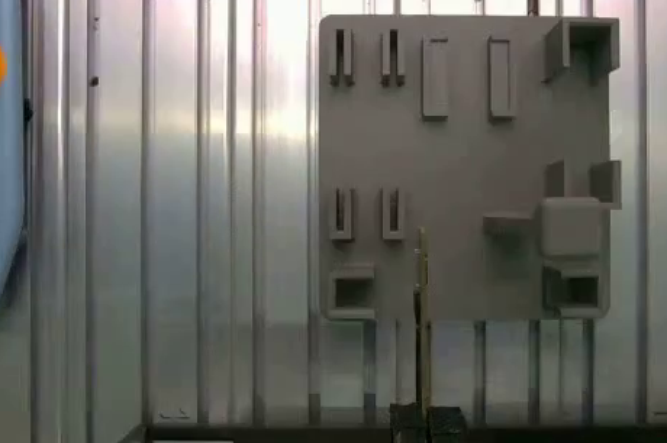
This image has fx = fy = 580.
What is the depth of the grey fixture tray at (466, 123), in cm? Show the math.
True span ≈ 21.6 cm
Edges: (469, 18), (469, 320)
Apparent span = 320 − 18 = 302 px
Distance from the camera = focal length × true span / apparent span = 580 × 21.6 / 302 = 41.5 cm
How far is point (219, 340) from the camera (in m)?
0.410
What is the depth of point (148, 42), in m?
0.414
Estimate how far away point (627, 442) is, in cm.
39.5
